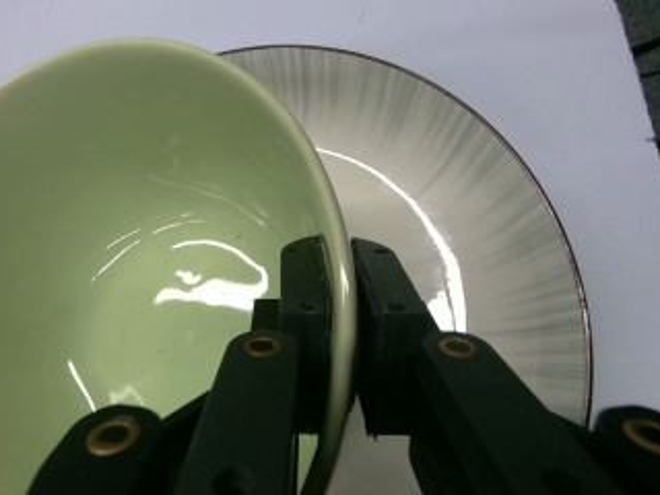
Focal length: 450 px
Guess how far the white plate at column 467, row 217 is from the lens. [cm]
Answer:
13.6 cm
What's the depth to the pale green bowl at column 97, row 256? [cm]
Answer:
12.7 cm
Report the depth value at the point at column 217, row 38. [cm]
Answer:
18.9 cm
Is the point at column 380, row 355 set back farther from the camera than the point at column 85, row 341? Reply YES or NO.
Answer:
NO
